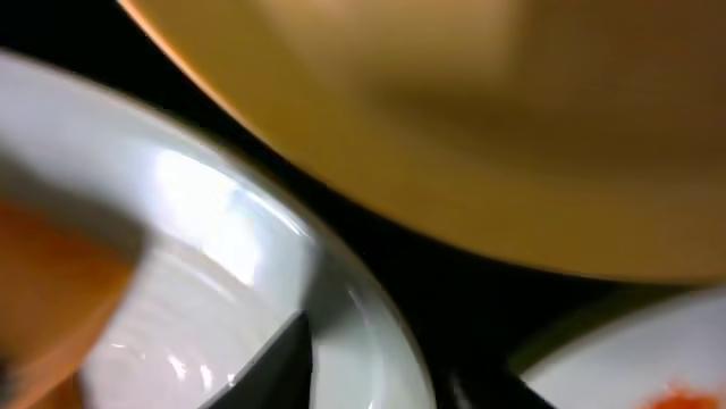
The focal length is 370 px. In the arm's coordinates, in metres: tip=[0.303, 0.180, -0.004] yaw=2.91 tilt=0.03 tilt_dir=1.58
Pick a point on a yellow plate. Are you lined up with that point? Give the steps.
Yellow plate: pixel (511, 119)
Going straight down, the gripper lands at: (358, 338)
Error right in the image ≈ 0.027 m
Error up in the image ≈ 0.058 m
Image right, in the arm's axes = (cos(yaw), sin(yaw)) = (cos(2.91), sin(2.91)) = (-0.973, 0.230)
Image up, in the arm's axes = (-sin(yaw), cos(yaw)) = (-0.230, -0.973)
Move = error right × image right + error up × image up = 0.027 × (-0.973, 0.230) + 0.058 × (-0.230, -0.973) = (-0.040, -0.050) m
Goal = tip + move = (0.303, 0.180) + (-0.040, -0.050) = (0.263, 0.130) m
Length of the move = √((-0.040)² + (-0.050)²) = 0.064 m
Lined up (within 0.02 m)? 0.064 ≥ 0.02, so no
